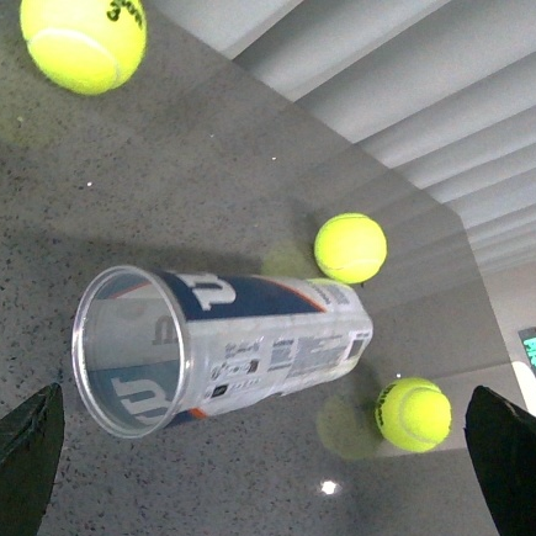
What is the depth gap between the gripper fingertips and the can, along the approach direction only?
3.3 in from the fingertips.
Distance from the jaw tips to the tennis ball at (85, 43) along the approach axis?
8.5 in ahead.
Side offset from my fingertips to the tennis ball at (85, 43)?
Just about 3.0 in to the left.
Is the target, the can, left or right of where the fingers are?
Pretty sure it's left.
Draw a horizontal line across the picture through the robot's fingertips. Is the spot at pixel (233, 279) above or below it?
In the picture, the spot at pixel (233, 279) is above the robot's fingertips.
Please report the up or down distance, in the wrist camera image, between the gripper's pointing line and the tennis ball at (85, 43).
It's 2.3 in up.
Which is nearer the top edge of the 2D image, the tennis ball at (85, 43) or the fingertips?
The tennis ball at (85, 43) is closer to the top edge than the fingertips.
